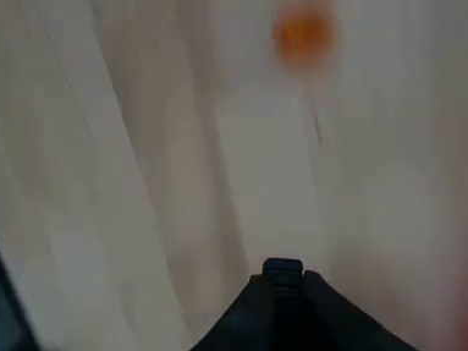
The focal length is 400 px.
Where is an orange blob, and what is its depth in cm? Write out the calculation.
Location: (303, 31)
Edge pixels: (274, 36), (334, 36)
Span in pixels = 334 - 274 = 60 px
Physical span: about 2.4 cm
Distance = focal length * physical span / span in pixels = 400 * 2.4 / 60 = 16.0 cm
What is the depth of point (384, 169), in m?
0.162
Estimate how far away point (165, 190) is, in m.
0.209
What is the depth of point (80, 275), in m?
0.264
